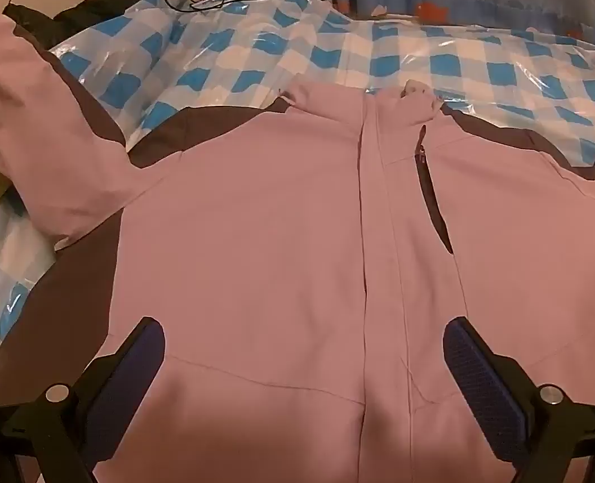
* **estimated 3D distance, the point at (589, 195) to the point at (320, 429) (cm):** 31
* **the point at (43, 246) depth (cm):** 27
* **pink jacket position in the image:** (276, 262)
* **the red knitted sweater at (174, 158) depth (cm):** not in frame
